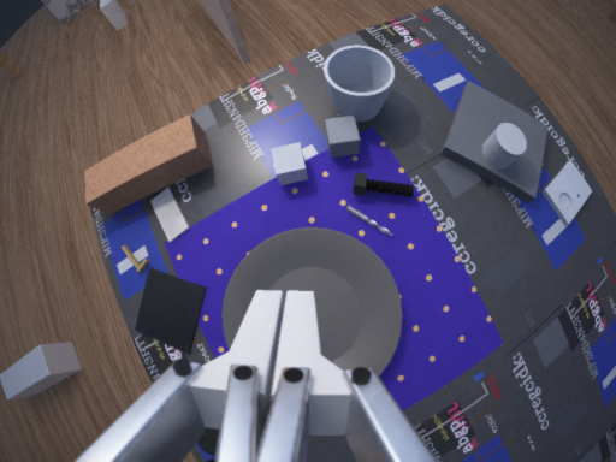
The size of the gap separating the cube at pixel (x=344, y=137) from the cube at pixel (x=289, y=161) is 3 cm.
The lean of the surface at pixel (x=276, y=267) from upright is 68°.
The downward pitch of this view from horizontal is 76°.
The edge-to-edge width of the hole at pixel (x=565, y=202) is 3 cm.
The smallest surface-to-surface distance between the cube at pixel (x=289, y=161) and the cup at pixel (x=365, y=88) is 7 cm.
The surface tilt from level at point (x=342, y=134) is 0°.
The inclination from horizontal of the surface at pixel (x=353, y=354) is 20°.
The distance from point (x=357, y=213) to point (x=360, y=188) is 3 cm.
